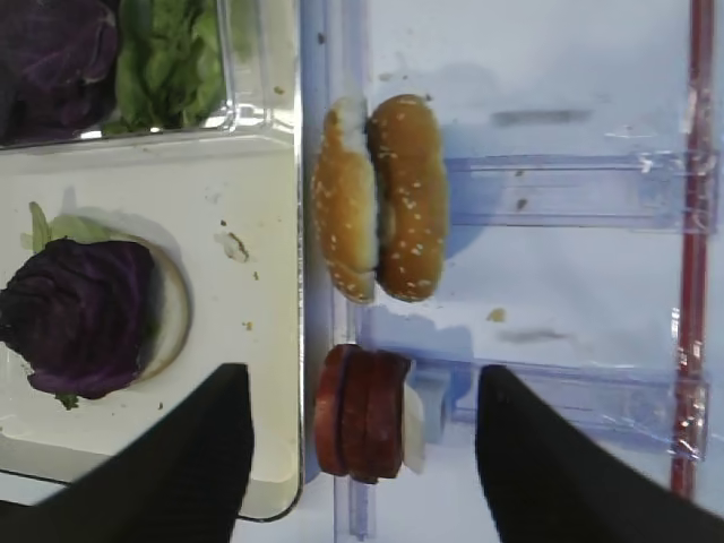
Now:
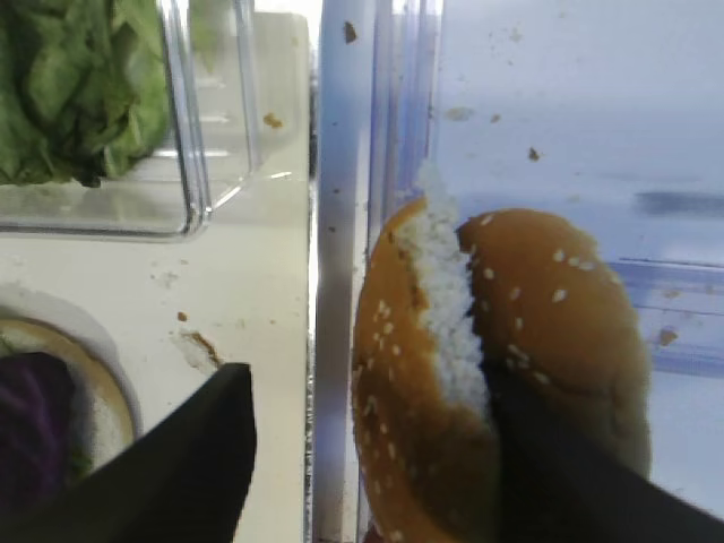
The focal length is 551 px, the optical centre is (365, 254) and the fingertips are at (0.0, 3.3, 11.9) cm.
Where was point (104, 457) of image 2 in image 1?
[168, 321]
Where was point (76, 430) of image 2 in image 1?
[152, 303]
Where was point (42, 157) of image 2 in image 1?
[148, 112]
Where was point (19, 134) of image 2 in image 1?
[137, 96]
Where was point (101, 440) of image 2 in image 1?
[167, 309]
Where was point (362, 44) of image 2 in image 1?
[328, 44]
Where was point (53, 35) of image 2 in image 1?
[159, 46]
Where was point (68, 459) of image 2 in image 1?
[145, 318]
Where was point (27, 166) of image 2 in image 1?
[140, 117]
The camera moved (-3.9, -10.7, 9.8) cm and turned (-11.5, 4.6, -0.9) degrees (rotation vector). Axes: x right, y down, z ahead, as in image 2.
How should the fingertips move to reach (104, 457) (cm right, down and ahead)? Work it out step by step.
Match in image 1: (168, 321)
Lens distortion: small
With the camera's turn undone = (168, 321) rotated by (11.5, -4.6, 0.9) degrees = (117, 207)
Parallax in y = 207 − 457 = -250 px
Pixels from centre = 207 − 254 = -47 px
Depth = (focal length × move down − pixels from centre × move ahead) / parallax = (551 × (-10.7) − (-47) × 9.8) / (-250) = (-5895.7 − (-460.6)) / (-250) = -5435.1 / (-250) = 21.7 cm
Right of the camera ≈ -10.2 cm
Down from the camera ≈ 7.9 cm
From the fingertips = (right, down, depth) − fingertips = (-10.2, 7.9, 21.7) − (0.0, 3.3, 11.9) = (-10.2, 4.6, 9.8) cm
Between the fingers? no
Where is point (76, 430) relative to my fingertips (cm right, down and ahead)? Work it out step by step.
Match in image 1: (152, 303)
Lens distortion: small
With the camera's turn undone = (152, 303) rotated by (11.5, -4.6, 0.9) degrees = (99, 188)
Parallax in y = 188 − 430 = -242 px
Pixels from centre = 188 − 254 = -66 px
Depth = (focal length × move down − pixels from centre × move ahead) / parallax = (551 × (-10.7) − (-66) × 9.8) / (-242) = (-5895.7 − (-646.8)) / (-242) = -5248.9 / (-242) = 21.7 cm
Right of the camera ≈ -11.2 cm
Down from the camera ≈ 6.9 cm
From the fingertips = (right, down, depth) − fingertips = (-11.2, 6.9, 21.7) − (0.0, 3.3, 11.9) = (-11.2, 3.6, 9.8) cm
Between the fingers? no
